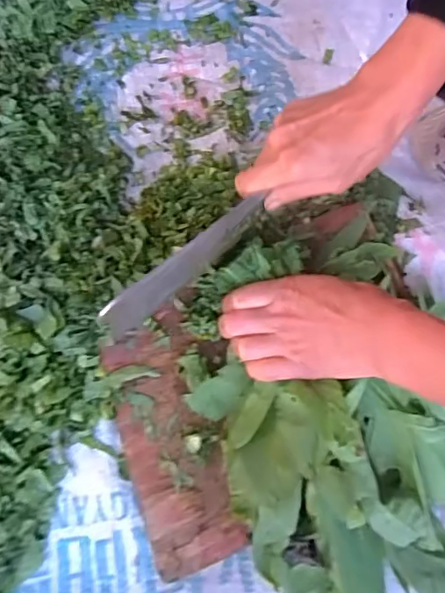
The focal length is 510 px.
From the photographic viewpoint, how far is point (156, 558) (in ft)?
1.443

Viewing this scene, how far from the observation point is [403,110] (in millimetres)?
308

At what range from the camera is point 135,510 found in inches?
17.83

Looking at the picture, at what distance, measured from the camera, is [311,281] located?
15.88 inches

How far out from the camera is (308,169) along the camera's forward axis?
33.0cm

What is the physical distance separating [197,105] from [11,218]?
0.206 meters

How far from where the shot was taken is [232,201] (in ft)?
1.418

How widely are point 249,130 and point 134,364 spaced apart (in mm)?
235

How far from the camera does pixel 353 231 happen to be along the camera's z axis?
1.530 feet

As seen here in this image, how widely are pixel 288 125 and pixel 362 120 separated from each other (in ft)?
0.162

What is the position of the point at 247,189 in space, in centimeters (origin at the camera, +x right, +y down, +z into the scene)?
(1.7, -7.8, 35.0)

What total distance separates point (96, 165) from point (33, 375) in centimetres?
18.2

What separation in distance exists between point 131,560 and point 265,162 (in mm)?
309

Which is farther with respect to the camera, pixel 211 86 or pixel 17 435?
pixel 211 86

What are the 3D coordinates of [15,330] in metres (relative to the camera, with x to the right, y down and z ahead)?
(-0.161, 0.019, 0.411)

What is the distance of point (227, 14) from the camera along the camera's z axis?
48.5 centimetres

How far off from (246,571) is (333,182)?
292mm

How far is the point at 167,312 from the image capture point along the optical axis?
1.471ft

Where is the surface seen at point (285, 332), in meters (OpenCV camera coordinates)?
(0.046, 0.018, 0.409)
